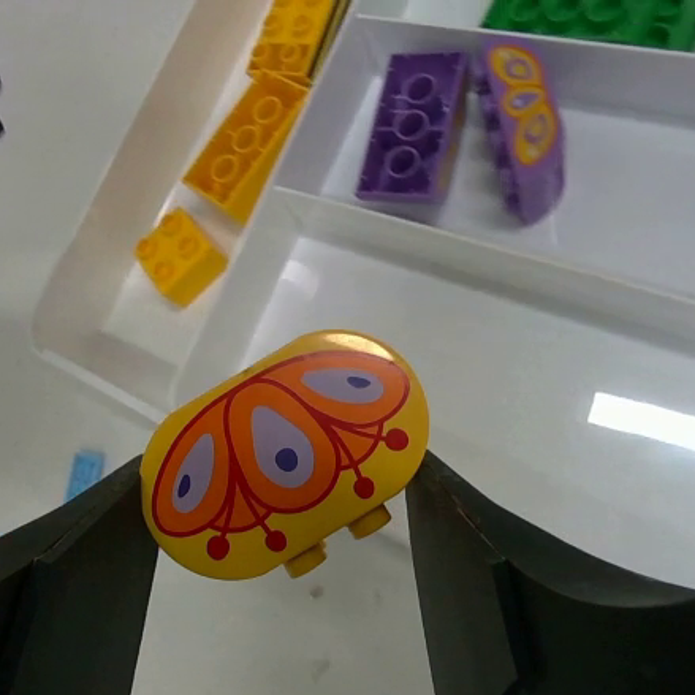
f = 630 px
[request] Which would be the incorrect pick if the instruction was 'take the one on the left in this view', the purple brick seen at (421, 106) or the yellow brick seen at (182, 262)?
[reply] the purple brick
[request] Which horizontal direction in the image must a gripper holding the yellow brick seen at (182, 262) go to deliver it to the purple brick seen at (421, 106), left or right?
[reply] right
[request] If each half of the frame held a separate inventory, which half's inventory, right or left, would be missing the white tray seen at (654, 293)?
[reply] left
[request] To tow the white tray seen at (654, 293) toward the nearer side edge of the picture, do you pull it left?
[reply] no
